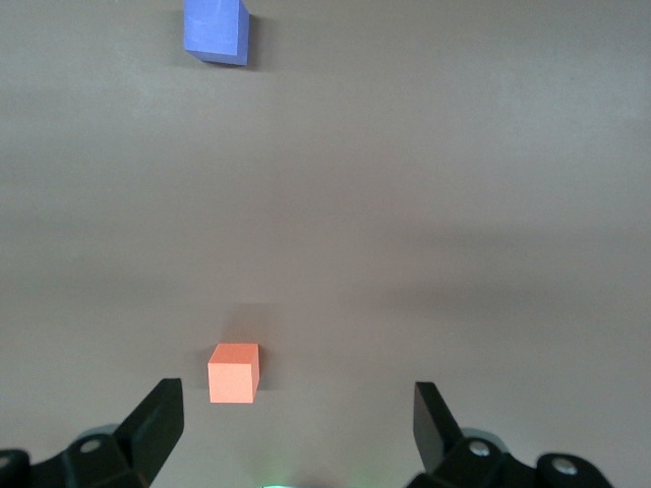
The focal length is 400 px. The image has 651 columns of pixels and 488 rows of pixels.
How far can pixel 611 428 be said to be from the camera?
64.3 cm

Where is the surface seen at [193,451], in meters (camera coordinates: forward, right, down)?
(0.641, -0.221, 0.339)

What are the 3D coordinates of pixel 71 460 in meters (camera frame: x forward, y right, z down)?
(0.101, -0.066, 0.056)

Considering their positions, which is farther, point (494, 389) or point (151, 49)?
point (494, 389)

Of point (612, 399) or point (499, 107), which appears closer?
point (499, 107)

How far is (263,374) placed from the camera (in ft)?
1.994

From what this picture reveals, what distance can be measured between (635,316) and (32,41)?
36.05 inches

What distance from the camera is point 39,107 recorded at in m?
0.502

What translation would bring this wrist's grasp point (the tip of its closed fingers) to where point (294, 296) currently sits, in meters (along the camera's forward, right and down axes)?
(0.411, -0.038, 0.014)

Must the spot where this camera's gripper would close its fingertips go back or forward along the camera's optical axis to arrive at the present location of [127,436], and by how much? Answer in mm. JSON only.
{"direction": "back", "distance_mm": 50}

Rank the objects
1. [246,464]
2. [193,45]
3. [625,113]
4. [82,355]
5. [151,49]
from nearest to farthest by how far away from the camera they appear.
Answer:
[193,45], [151,49], [625,113], [82,355], [246,464]

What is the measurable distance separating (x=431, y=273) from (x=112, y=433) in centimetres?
50.0

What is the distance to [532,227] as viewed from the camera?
1.825 ft

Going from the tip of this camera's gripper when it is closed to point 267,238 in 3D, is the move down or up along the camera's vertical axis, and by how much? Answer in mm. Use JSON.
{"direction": "up", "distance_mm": 70}

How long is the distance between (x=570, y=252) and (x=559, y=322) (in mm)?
111

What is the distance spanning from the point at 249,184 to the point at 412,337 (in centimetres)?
32.8

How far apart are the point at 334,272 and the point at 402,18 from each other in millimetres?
342

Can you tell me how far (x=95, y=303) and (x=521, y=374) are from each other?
658mm

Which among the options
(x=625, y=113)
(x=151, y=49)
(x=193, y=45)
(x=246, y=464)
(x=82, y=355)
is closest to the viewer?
(x=193, y=45)

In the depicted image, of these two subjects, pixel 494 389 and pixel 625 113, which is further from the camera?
pixel 494 389

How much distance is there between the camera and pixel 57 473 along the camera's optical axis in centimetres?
9.7

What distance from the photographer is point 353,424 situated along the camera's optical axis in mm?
633

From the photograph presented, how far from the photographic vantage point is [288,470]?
65.3 centimetres

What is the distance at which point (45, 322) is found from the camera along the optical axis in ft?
1.895

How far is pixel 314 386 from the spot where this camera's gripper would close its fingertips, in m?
0.478

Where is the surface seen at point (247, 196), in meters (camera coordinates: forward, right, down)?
(0.537, -0.110, -0.067)

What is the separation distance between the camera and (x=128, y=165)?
0.523 m
